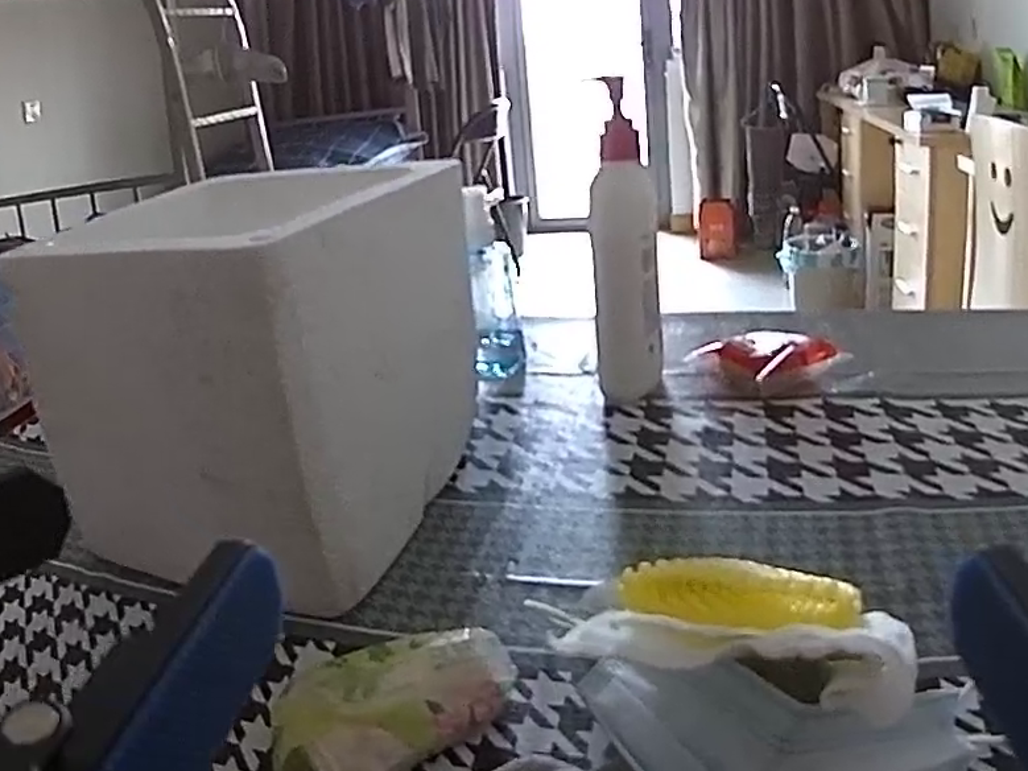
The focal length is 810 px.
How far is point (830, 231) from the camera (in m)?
2.794
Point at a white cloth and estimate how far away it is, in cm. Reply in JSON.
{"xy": [746, 640], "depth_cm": 17.7}
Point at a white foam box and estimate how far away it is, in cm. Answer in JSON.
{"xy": [257, 370], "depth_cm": 26.8}
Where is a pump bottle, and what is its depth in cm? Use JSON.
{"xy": [627, 264], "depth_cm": 47.4}
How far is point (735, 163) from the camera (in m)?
3.800
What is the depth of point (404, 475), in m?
0.356
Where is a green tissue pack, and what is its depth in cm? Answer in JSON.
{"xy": [396, 700], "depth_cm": 23.6}
